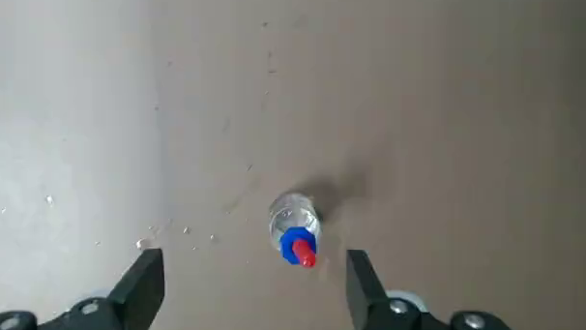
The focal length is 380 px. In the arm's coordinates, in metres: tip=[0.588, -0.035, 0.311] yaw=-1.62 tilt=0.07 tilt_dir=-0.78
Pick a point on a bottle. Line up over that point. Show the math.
Bottle: pixel (294, 226)
Going straight down, the gripper lands at: (260, 156)
Offset right in the picture: about 0.033 m
Offset up in the picture: about -0.057 m
Picture right, in the arm's axes = (cos(yaw), sin(yaw)) = (cos(-1.62), sin(-1.62)) = (-0.049, -0.999)
Picture up, in the arm's axes = (-sin(yaw), cos(yaw)) = (0.999, -0.049)
Move = offset right * picture right + offset up * picture up = 0.033 * (-0.049, -0.999) + (-0.057) * (0.999, -0.049) = (-0.059, -0.030) m
Goal = tip + move = (0.588, -0.035) + (-0.059, -0.030) = (0.529, -0.065) m
Length of the move = sqrt((-0.059)^2 + (-0.030)^2) = 0.066 m
Lined up already (within 0.02 m)? 0.066 >= 0.02, so no
